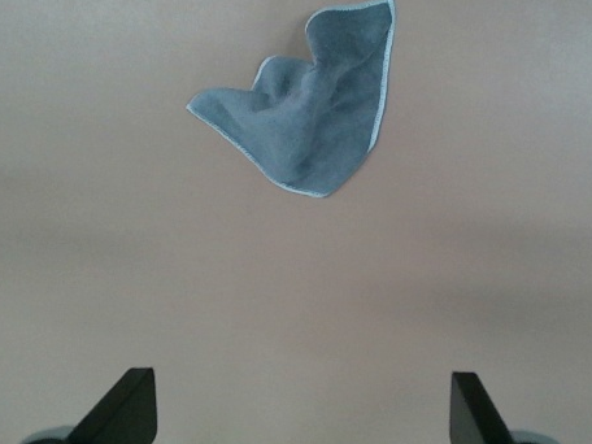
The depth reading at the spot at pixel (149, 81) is 22.4 inches.
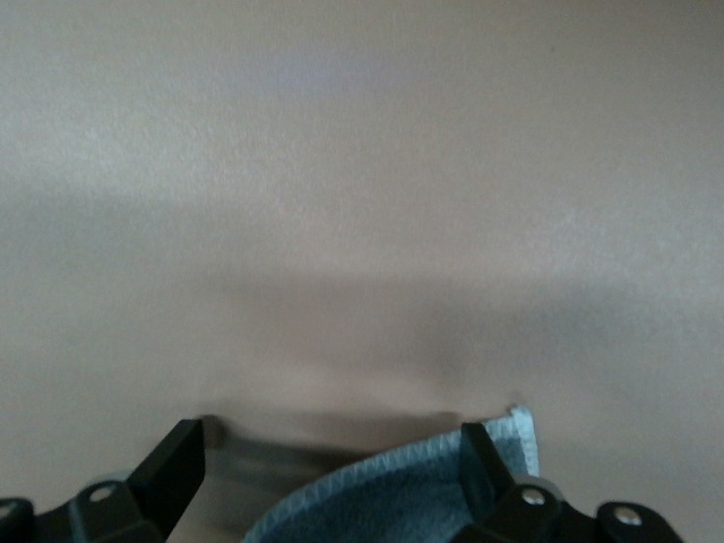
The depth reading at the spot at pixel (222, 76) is 5.5 inches.
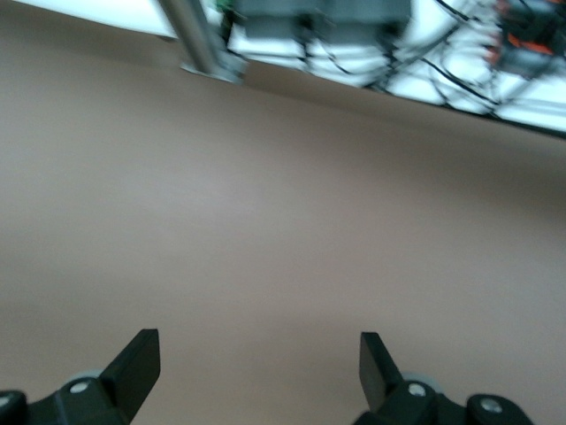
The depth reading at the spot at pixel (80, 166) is 19.3 inches.
